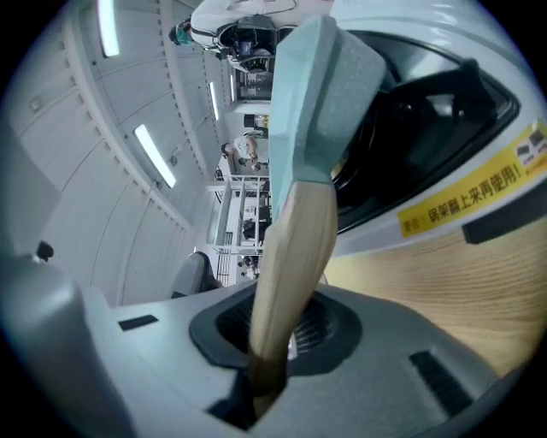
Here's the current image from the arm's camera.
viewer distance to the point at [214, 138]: 438.0 centimetres
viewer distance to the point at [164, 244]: 219.2 centimetres
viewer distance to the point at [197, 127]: 304.2 centimetres
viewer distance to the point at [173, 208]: 224.0 centimetres
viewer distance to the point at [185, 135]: 256.6 centimetres
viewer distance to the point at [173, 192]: 247.5 centimetres
